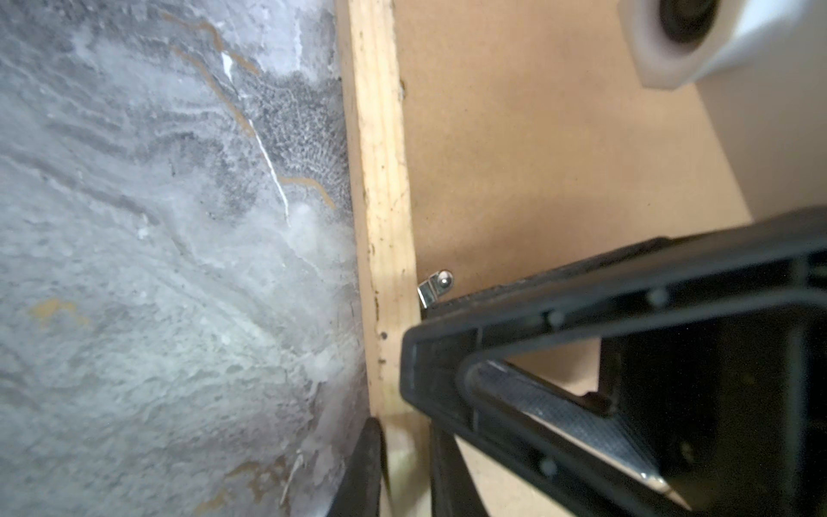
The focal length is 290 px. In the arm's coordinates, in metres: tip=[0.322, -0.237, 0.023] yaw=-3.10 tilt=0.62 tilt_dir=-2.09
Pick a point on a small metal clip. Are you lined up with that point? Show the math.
Small metal clip: pixel (437, 284)
Going straight down, the gripper lands at: (403, 433)
Gap right in the picture ≈ 0.015 m
Gap up in the picture ≈ 0.044 m
Picture right, in the arm's axes = (cos(yaw), sin(yaw)) = (cos(-3.10), sin(-3.10)) = (-0.999, -0.042)
Picture up, in the arm's axes = (-sin(yaw), cos(yaw)) = (0.042, -0.999)
Move = gap right × picture right + gap up × picture up = 0.015 × (-0.999, -0.042) + 0.044 × (0.042, -0.999) = (-0.013, -0.045) m
New position = tip + move = (0.322, -0.237) + (-0.013, -0.045) = (0.309, -0.282) m
Length of the move = √((-0.013)² + (-0.045)²) = 0.047 m
Lined up (within 0.02 m)? 0.047 ≥ 0.02, so no
